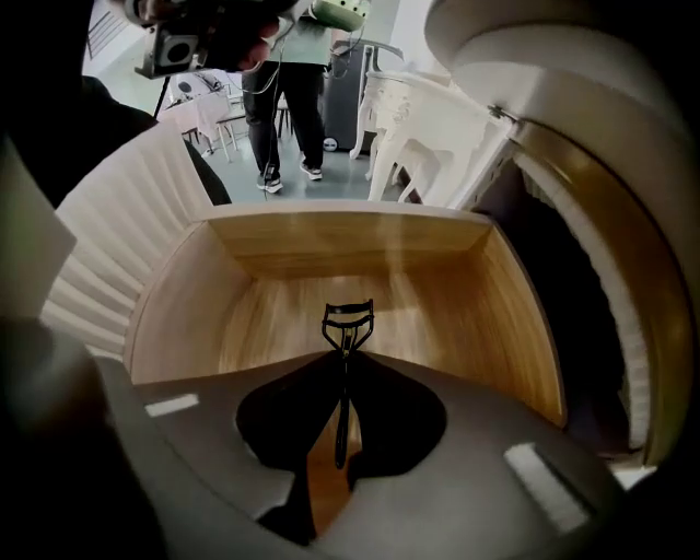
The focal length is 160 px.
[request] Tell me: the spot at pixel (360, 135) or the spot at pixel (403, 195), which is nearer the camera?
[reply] The spot at pixel (403, 195), by the look of it.
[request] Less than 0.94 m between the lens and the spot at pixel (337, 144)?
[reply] No.
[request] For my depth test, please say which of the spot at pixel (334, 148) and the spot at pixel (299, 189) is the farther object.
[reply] The spot at pixel (334, 148), it's more distant.
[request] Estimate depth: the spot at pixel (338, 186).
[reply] Looks like 1.195 m.
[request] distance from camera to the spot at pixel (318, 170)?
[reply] That's 1.198 m.
